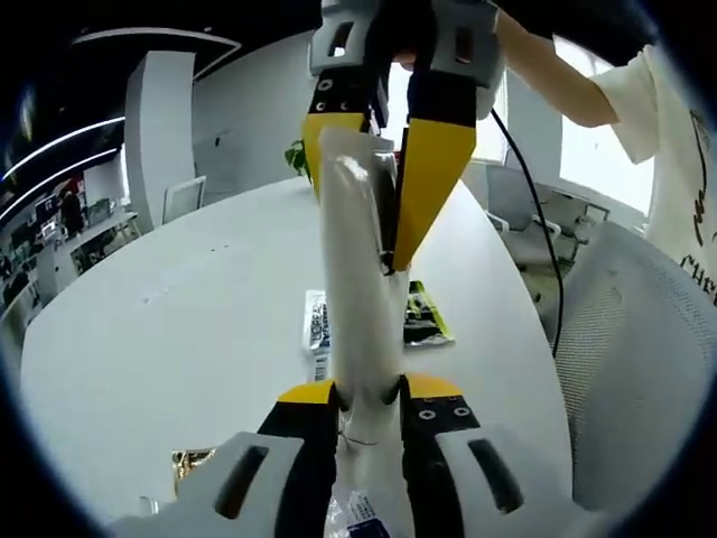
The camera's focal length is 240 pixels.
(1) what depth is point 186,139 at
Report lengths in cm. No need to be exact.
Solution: 184 cm.
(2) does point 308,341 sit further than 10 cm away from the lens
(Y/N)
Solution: Y.
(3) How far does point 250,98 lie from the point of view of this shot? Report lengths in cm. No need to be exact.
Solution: 212 cm.
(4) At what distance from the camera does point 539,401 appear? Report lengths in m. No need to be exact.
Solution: 0.15 m.
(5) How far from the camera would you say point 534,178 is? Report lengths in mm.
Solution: 1791 mm.
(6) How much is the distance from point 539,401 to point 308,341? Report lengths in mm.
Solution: 243 mm.
